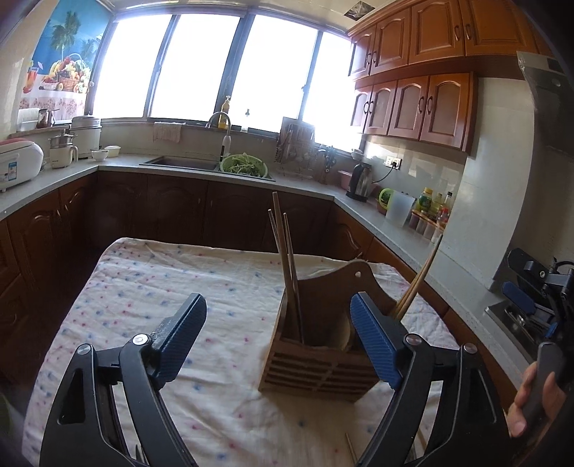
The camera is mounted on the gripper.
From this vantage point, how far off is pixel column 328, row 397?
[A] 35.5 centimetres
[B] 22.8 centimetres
[B] 22.8 centimetres
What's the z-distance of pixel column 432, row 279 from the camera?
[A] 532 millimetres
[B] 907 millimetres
[A] 532 millimetres
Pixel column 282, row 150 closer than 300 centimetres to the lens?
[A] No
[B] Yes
[B] Yes
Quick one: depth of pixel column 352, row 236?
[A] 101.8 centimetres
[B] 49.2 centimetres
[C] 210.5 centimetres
[A] 101.8 centimetres
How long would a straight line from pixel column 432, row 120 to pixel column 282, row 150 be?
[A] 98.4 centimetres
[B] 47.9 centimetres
[A] 98.4 centimetres
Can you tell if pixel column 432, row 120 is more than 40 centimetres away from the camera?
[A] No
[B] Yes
[B] Yes
